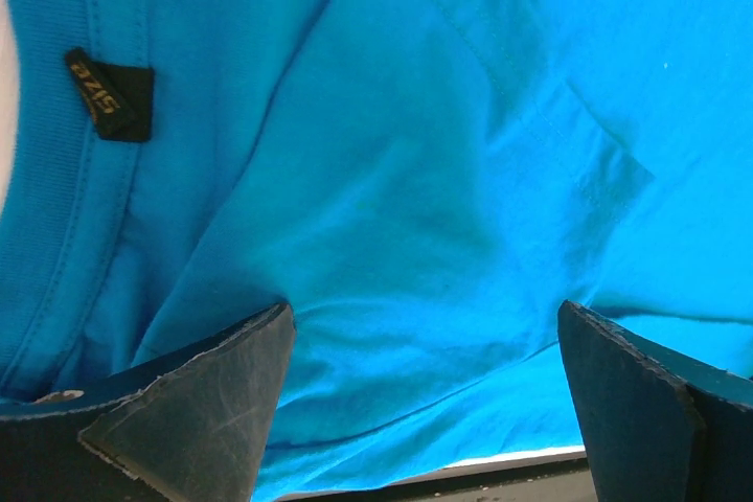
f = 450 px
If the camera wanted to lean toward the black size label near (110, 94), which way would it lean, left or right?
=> Left
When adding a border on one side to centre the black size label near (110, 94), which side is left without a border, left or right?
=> Right
